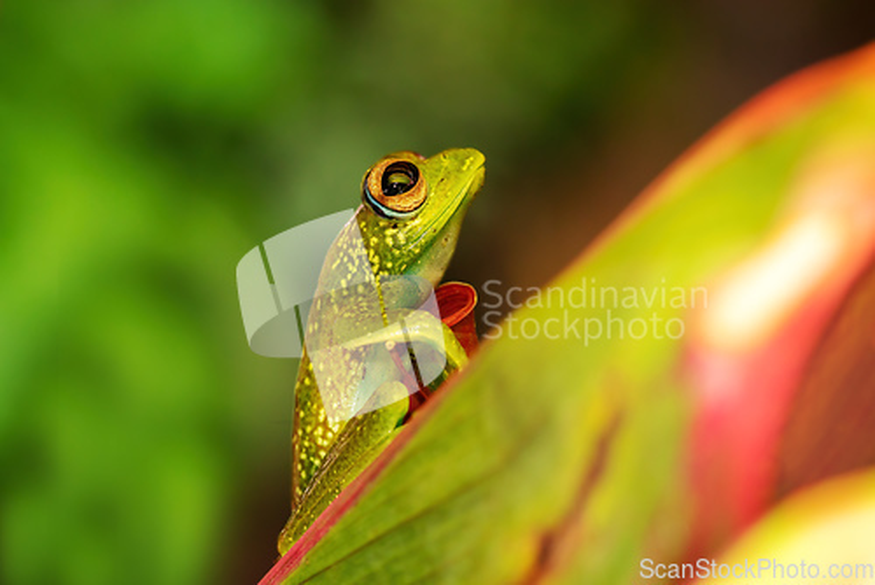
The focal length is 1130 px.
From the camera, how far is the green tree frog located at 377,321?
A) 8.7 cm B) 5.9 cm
A
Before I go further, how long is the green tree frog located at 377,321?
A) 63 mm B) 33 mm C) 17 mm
B
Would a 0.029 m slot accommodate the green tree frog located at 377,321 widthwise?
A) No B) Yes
B
